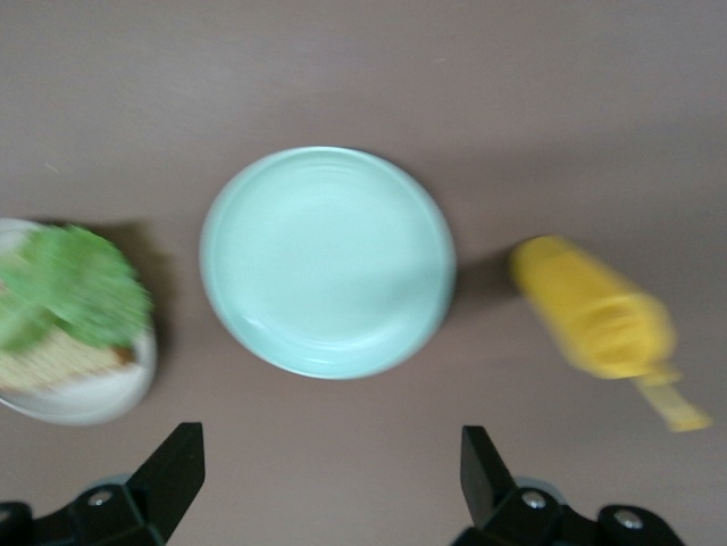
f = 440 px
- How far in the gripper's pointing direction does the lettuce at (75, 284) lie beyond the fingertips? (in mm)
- Only counting the approach direction, the lettuce at (75, 284) is forward of the fingertip plane by 201 mm.
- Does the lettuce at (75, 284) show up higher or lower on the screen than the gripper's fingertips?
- In the camera image, the lettuce at (75, 284) appears higher than the gripper's fingertips.
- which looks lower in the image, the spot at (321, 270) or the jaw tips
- In the image, the jaw tips appear lower than the spot at (321, 270).
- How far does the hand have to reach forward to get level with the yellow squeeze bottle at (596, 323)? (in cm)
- For the fingertips to be even with the yellow squeeze bottle at (596, 323), the arm must advance 7.2 cm.
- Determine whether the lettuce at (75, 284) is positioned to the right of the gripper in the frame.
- no
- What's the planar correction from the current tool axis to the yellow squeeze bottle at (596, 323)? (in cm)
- The alignment correction needed for the yellow squeeze bottle at (596, 323) in the gripper frame is 13.5 cm to the right and 2.6 cm up.
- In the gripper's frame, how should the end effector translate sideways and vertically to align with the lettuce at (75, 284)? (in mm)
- To line the gripper up with the lettuce at (75, 284) in its own frame, it should move 226 mm to the left and 29 mm up.
